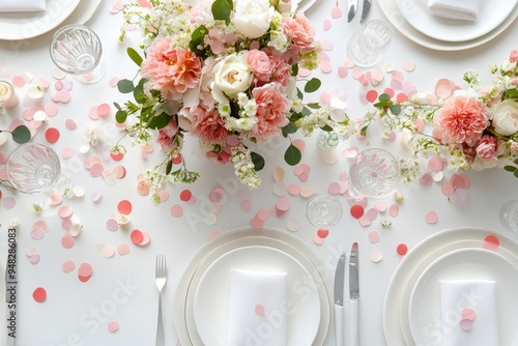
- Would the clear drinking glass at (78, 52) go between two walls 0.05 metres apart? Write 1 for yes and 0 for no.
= 0
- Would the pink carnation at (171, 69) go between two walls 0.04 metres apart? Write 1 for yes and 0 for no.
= 0
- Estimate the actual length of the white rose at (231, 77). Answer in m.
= 0.08
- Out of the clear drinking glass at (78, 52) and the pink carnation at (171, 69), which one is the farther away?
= clear drinking glass
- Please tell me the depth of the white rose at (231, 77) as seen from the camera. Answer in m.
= 1.28
